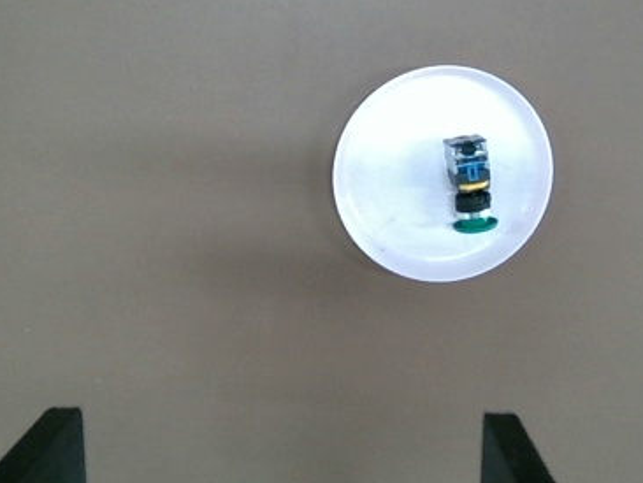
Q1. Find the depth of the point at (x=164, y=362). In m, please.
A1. 0.633 metres.

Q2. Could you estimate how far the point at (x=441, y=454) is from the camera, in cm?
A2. 66.2 centimetres.

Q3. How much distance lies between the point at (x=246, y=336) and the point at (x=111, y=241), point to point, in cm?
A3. 14.7 centimetres.

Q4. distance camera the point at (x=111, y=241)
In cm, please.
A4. 60.0 centimetres.

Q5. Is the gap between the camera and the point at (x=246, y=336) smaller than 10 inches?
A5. No.

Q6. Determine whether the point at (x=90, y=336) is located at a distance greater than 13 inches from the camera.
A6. Yes.

